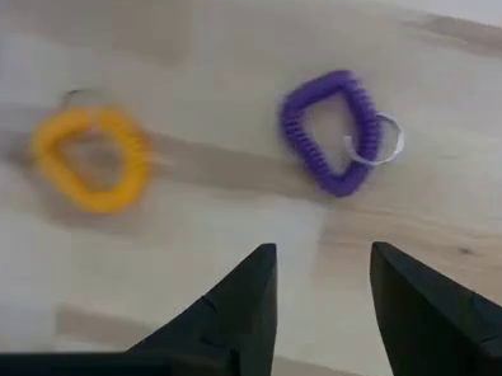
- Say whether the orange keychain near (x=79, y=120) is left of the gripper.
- yes
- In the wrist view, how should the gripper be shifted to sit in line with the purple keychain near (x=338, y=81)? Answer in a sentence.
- In the plane at right angles to the fingers, the tool must move to align with the purple keychain near (x=338, y=81) by 0.9 cm to the right and 3.8 cm up.
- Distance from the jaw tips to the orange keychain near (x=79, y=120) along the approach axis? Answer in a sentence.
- Along where the gripper points, the separation between its tips and the orange keychain near (x=79, y=120) is 9.8 cm.
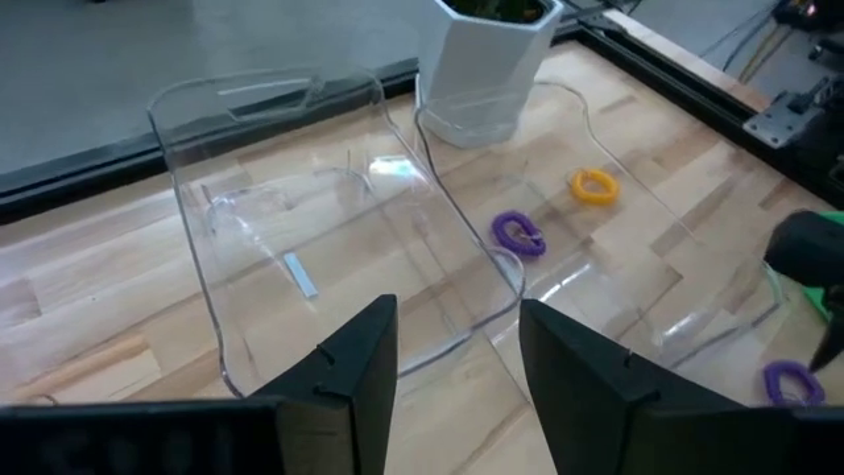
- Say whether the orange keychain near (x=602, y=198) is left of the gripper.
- no
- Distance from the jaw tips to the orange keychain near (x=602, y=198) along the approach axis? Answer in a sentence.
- Along where the gripper points, the separation between its tips and the orange keychain near (x=602, y=198) is 34.8 cm.
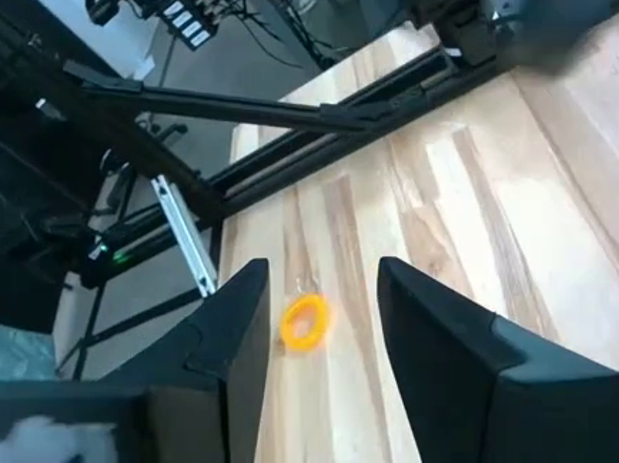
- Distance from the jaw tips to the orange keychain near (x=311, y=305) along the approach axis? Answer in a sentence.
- Along where the gripper points, the separation between its tips and the orange keychain near (x=311, y=305) is 27.9 cm.
